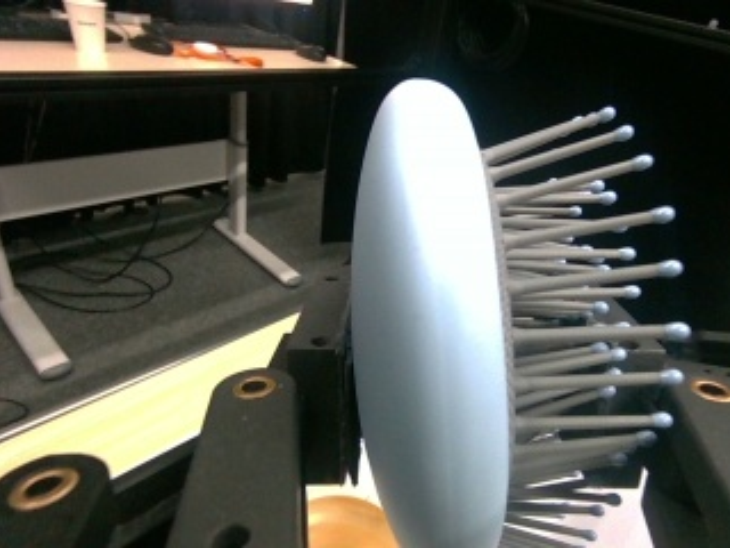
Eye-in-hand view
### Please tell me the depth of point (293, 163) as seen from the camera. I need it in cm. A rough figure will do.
239 cm

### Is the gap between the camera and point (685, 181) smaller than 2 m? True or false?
true

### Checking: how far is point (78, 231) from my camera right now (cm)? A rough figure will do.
182 cm

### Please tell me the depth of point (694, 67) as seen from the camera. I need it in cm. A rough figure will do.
94 cm

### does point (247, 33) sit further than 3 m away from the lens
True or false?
false

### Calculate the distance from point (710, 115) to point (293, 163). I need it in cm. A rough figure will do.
180 cm

